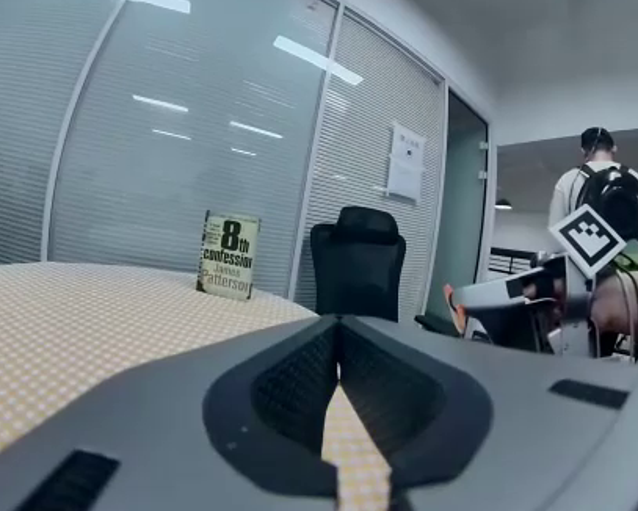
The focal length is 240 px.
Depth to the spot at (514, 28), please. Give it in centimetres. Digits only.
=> 145
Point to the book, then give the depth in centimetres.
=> (229, 256), 68cm
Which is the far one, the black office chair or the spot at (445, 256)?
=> spot at (445, 256)
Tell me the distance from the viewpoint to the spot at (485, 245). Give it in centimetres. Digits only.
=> 216
